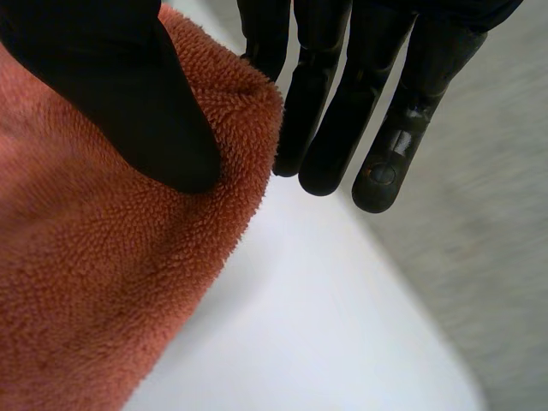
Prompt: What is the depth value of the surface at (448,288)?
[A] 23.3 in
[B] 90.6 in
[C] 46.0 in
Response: A

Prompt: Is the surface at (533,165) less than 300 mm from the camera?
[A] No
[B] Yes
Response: A

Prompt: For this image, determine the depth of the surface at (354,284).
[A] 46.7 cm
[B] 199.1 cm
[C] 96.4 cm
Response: A

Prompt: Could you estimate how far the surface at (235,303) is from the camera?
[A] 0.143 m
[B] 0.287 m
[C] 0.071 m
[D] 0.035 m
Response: B

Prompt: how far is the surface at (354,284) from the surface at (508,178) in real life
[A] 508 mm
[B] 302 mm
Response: B

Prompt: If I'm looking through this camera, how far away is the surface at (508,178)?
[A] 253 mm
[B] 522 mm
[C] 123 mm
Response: B

